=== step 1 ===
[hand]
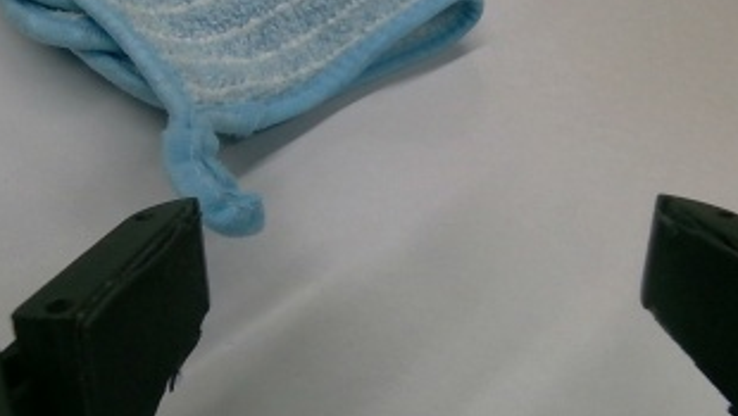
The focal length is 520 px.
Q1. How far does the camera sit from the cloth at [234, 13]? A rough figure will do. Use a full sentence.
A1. The estimated depth of the cloth at [234, 13] from the camera is 0.17 m.

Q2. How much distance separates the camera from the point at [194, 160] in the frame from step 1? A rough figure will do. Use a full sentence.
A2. The range from the camera to the point at [194, 160] in the frame from step 1 is 0.13 m.

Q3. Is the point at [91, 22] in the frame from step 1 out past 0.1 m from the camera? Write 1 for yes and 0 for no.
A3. 1

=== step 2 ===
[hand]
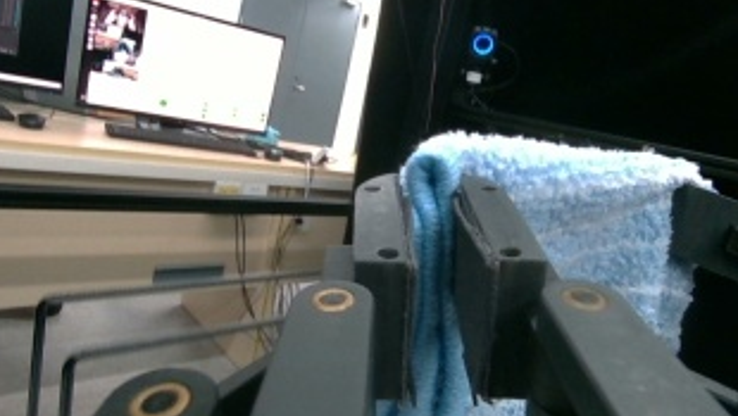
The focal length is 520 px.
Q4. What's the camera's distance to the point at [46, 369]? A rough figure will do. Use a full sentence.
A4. From the viewpoint of this photo, the point at [46, 369] is 1.56 m away.

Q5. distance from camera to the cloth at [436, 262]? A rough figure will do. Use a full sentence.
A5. The distance between the lens and the cloth at [436, 262] is 0.10 m.

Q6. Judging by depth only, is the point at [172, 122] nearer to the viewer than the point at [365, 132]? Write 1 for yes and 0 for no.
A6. 0

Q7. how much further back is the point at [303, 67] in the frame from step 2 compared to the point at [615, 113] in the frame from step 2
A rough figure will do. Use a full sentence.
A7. The point at [303, 67] in the frame from step 2 is farther from the camera than the point at [615, 113] in the frame from step 2 by 3.82 m.

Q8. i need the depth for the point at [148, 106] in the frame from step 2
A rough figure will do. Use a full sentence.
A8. The depth at the point at [148, 106] in the frame from step 2 is 1.62 m.

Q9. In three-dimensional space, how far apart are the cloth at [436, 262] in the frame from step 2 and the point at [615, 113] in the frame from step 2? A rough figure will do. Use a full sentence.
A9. The distance separating the cloth at [436, 262] in the frame from step 2 and the point at [615, 113] in the frame from step 2 is roughly 1.25 m.

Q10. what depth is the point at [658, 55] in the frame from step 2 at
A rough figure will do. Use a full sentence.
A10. The point at [658, 55] in the frame from step 2 appears at a camera distance of 1.11 m.

